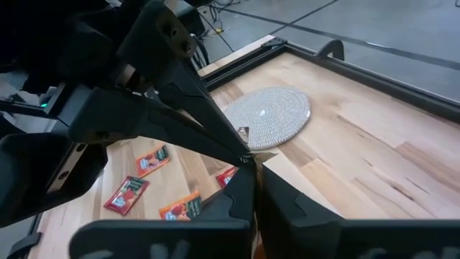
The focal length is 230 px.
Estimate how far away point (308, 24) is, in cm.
299.5
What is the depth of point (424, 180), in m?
0.297
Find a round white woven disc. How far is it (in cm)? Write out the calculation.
Pixel: (270, 111)
Opposite edges: (248, 126), (306, 97)
Size in the image = √((306 - 248)² + (126 - 97)²) = 65 px
Actual size ≈ 13.5 cm
Depth = focal length × actual size / size in the image = 230 × 13.5 / 65 = 47.8 cm
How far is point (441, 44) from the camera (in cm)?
184.2
